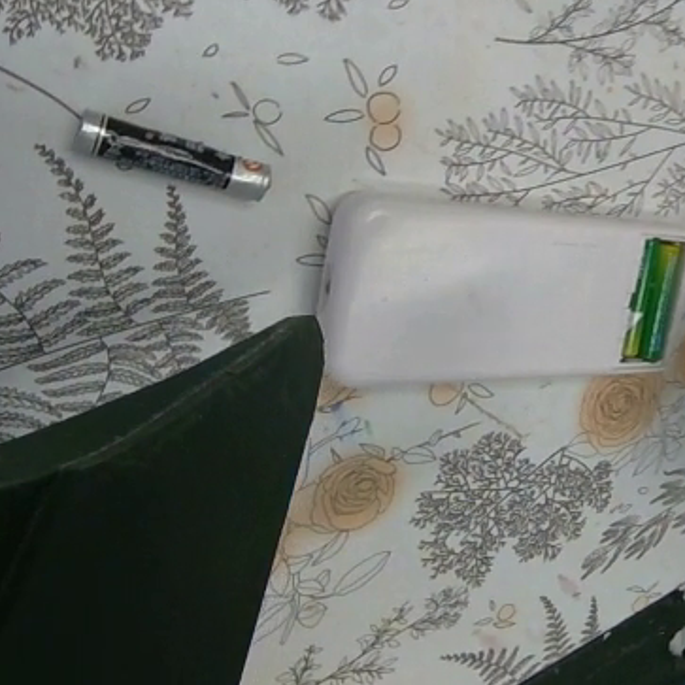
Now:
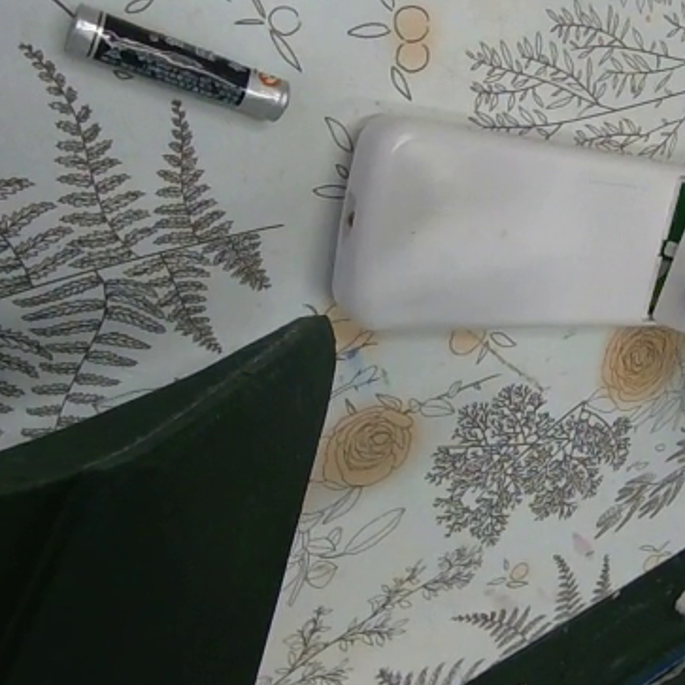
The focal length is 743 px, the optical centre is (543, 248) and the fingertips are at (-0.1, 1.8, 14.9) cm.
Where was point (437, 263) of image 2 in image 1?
[413, 322]
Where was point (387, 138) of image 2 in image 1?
[362, 211]
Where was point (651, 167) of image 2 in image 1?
[619, 225]
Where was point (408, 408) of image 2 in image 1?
[391, 456]
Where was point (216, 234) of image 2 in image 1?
[208, 302]
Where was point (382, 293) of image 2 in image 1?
[362, 350]
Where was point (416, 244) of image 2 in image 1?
[391, 305]
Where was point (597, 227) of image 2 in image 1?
[565, 284]
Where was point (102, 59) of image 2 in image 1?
[105, 155]
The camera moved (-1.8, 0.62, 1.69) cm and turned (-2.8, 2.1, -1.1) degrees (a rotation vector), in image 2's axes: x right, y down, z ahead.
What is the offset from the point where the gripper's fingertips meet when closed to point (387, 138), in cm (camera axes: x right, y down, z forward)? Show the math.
Match in image 1: (362, 211)
Lens distortion: small
Without the rotation = (362, 211) rotated by (2.8, -2.1, 1.1) degrees = (333, 170)
Parallax in x = 333 - 387 = -54 px
Pixels from centre = 333 - 543 = -210 px
Depth = (focal length × move right - pixels from centre × move ahead) / parallax = (743 × (-1.8) - (-210) × 1.69) / (-54) = (-1337.4 - (-354.9)) / (-54) = -982.5 / (-54) = 18.2 cm
Right of the camera = (x - centre x) × depth / focal length = (387 - 543) × 18.2 / 743 = -3.8 cm
Down from the camera = (y - centre y) × depth / focal length = (138 - 248) × 18.2 / 743 = -2.7 cm
Offset = (right, down, depth) - fingertips = (-3.8, -2.7, 18.2) - (-0.1, 1.8, 14.9) = (-3.7, -4.5, 3.3) cm
Would the fingertips close on that exact spot? no
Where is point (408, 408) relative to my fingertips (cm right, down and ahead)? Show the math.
Match in image 1: (391, 456)
Lens distortion: small
Without the rotation = (391, 456) rotated by (2.8, -2.1, 1.1) degrees = (361, 416)
Parallax in x = 361 - 408 = -47 px
Pixels from centre = 361 - 543 = -182 px
Depth = (focal length × move right - pixels from centre × move ahead) / parallax = (743 × (-1.8) - (-182) × 1.69) / (-47) = (-1337.4 - (-307.58)) / (-47) = -1029.82 / (-47) = 21.9 cm
Right of the camera = (x - centre x) × depth / focal length = (408 - 543) × 21.9 / 743 = -4.0 cm
Down from the camera = (y - centre y) × depth / focal length = (408 - 248) × 21.9 / 743 = 4.7 cm
Offset = (right, down, depth) - fingertips = (-4.0, 4.7, 21.9) - (-0.1, 1.8, 14.9) = (-3.9, 2.9, 7.0) cm
Would the fingertips close on that exact spot? no
